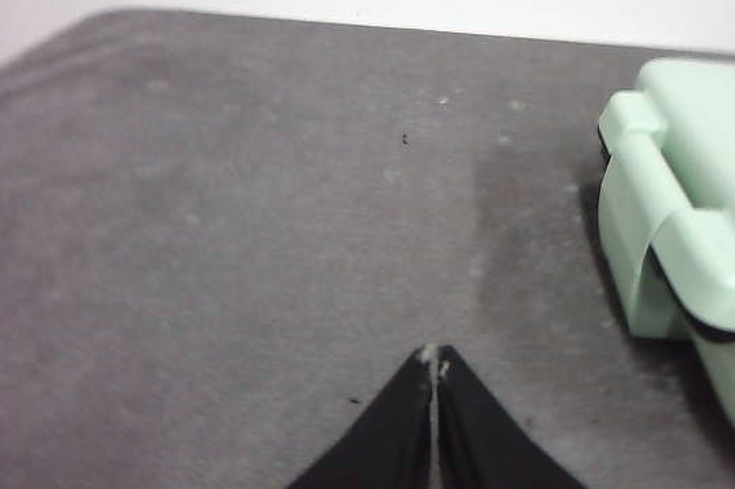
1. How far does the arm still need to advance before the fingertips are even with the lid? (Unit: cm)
15 cm
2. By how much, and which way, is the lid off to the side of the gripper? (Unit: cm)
13 cm right
